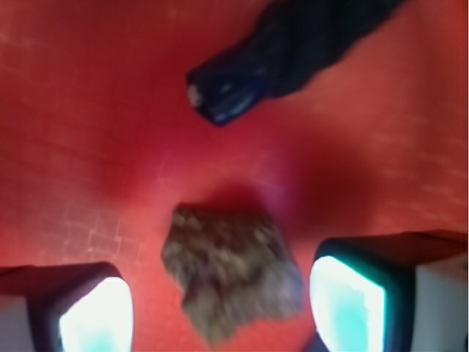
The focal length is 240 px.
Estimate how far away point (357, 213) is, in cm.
7.3
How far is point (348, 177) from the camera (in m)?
0.068
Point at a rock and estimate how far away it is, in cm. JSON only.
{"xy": [233, 267], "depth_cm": 5.1}
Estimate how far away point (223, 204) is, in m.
0.071
